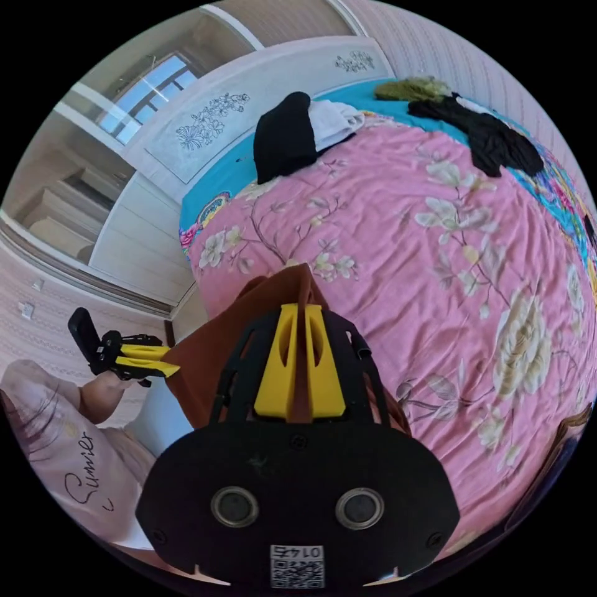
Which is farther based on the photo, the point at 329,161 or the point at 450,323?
the point at 329,161

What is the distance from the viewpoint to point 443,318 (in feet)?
0.731

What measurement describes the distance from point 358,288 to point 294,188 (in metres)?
0.353

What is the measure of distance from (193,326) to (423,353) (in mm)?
1761

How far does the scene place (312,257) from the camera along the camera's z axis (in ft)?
1.090

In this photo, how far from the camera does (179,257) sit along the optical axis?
127.7 centimetres

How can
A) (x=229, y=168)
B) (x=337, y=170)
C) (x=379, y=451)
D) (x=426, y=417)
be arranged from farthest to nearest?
(x=229, y=168), (x=337, y=170), (x=426, y=417), (x=379, y=451)

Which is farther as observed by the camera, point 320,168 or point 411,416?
point 320,168

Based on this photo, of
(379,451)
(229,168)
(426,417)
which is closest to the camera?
(379,451)

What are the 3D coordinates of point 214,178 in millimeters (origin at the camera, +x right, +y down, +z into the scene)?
(-465, -682, 732)

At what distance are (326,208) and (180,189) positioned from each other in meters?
1.044

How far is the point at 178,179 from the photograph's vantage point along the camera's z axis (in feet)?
2.413

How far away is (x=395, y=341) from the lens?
242 mm

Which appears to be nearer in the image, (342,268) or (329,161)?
(342,268)

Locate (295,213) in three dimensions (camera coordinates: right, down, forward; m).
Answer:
(-0.013, -0.218, 0.387)

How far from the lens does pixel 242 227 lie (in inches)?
17.98

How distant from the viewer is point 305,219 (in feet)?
1.203

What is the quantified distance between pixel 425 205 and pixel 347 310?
280 mm

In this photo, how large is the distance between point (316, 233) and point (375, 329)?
22.1 centimetres

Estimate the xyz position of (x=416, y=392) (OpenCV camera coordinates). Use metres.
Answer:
(0.175, 0.134, 0.207)

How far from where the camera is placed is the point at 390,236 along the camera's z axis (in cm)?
28.7

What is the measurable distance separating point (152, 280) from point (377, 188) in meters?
1.802

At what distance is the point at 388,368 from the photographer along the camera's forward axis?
0.769 ft
